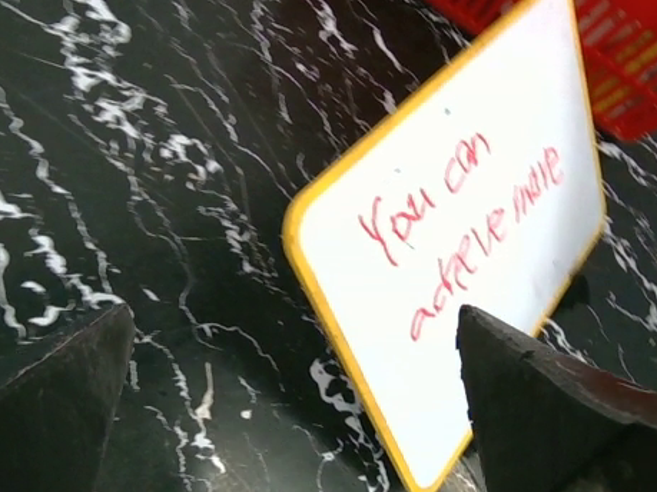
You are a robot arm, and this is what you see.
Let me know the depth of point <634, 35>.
about 47.9 cm

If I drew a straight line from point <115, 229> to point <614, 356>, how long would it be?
about 39.8 cm

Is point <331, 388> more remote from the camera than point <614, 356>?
no

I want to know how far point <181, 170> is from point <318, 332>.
about 15.0 cm

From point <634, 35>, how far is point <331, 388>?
about 38.8 cm

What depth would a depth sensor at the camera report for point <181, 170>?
about 39.3 cm

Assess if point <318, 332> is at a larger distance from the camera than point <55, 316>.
yes

